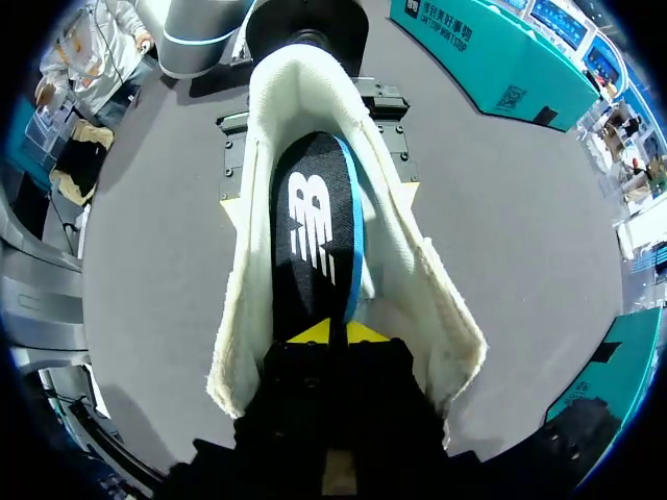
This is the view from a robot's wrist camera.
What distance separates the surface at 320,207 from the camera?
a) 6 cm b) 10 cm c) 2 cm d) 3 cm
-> b
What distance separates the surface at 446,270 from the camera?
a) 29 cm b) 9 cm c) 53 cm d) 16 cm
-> d
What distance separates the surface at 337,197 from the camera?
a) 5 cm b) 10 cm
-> b
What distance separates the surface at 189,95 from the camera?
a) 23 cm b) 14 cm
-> a
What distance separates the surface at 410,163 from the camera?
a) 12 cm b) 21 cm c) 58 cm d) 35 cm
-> a
